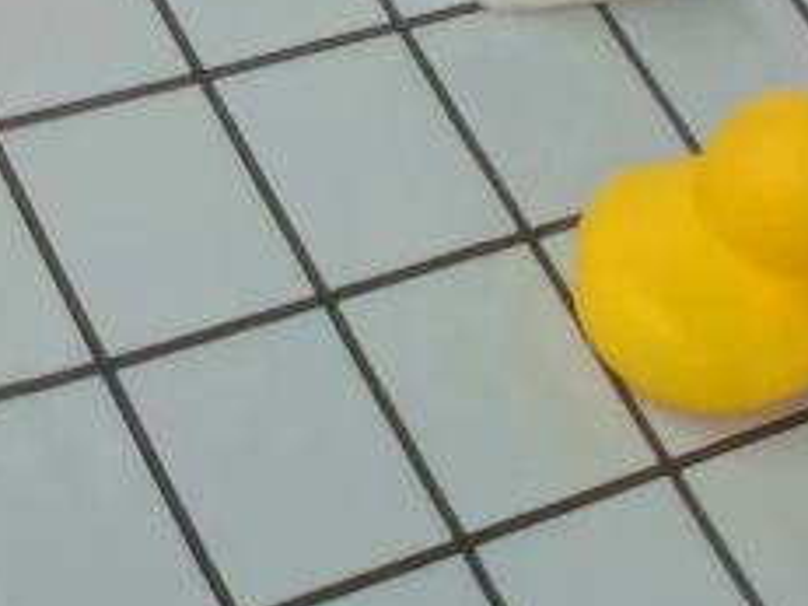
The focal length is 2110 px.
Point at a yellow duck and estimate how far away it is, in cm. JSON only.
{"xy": [708, 278], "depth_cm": 35.3}
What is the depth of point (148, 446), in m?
0.344
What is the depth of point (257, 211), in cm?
37.3
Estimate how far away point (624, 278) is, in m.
0.360
